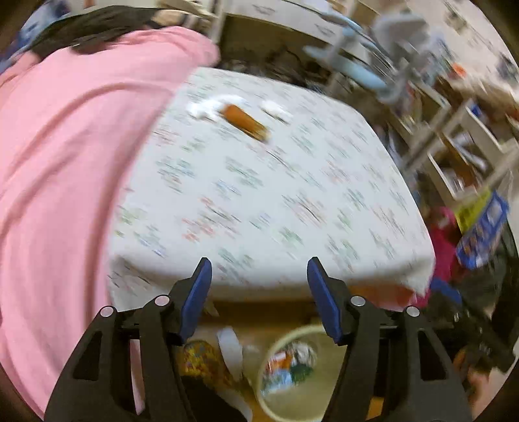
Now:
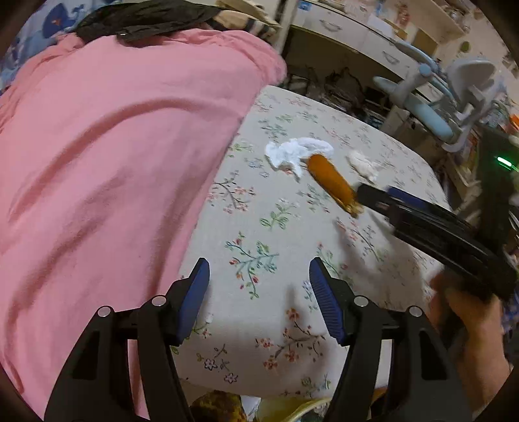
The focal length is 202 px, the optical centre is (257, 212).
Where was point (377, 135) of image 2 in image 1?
[298, 92]
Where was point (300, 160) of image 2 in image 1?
[217, 112]
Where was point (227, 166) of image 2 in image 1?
[159, 122]
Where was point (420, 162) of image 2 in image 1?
[348, 111]
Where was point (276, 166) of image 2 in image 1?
[196, 117]
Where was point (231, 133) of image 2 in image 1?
[163, 103]
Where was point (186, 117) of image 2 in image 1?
[128, 94]
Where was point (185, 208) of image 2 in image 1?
[129, 149]
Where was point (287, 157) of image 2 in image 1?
[205, 110]
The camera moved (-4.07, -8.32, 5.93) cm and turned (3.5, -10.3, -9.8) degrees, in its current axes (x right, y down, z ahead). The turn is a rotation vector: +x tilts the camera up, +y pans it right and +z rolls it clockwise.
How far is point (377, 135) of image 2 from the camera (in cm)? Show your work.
Match in image 1: (298, 92)
Lens distortion: too large to triangulate
Depth by eye ≈ 38.8 cm
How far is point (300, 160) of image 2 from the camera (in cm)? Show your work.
Match in image 1: (217, 112)
Lens distortion: too large to triangulate
Depth by eye ≈ 25.4 cm
